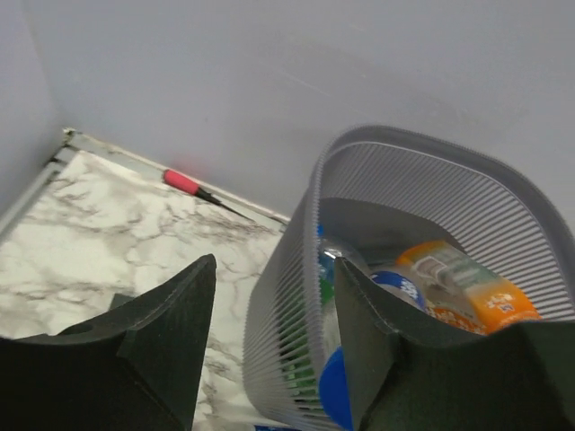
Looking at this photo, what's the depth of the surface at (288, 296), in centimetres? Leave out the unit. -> 25.7
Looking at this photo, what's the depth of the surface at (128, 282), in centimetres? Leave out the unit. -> 45.0
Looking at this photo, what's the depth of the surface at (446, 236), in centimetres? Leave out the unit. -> 39.5
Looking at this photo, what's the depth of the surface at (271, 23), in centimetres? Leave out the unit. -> 32.8
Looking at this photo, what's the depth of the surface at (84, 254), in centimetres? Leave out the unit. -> 44.7
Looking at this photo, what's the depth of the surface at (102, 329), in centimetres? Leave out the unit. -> 7.4
